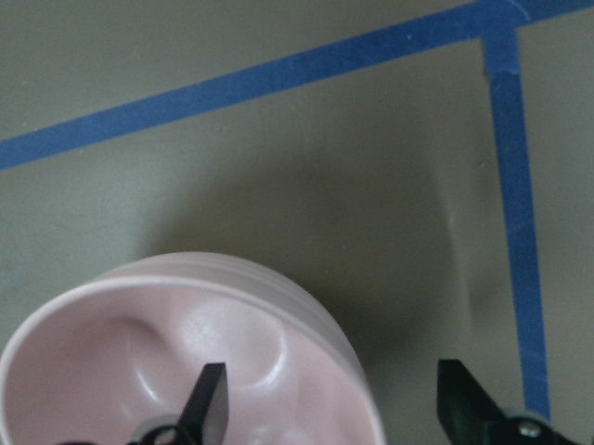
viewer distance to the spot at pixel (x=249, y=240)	165 mm.
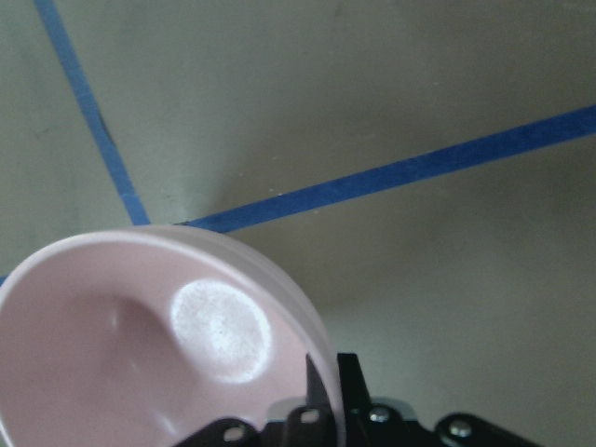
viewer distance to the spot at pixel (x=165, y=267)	185 mm.
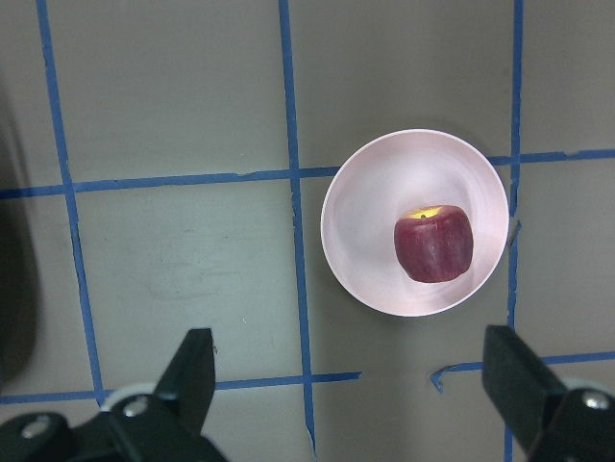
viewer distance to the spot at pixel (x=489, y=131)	478 mm.
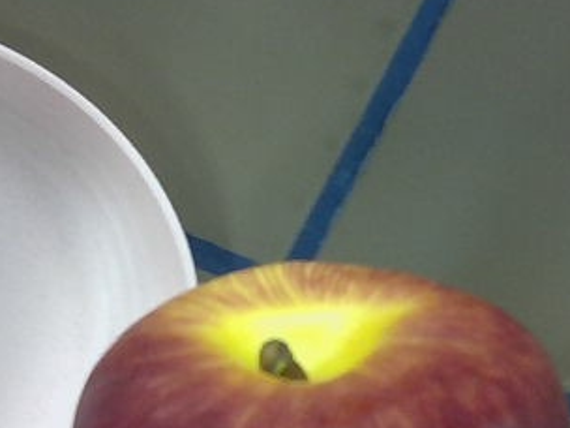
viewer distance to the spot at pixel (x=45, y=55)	263 mm.
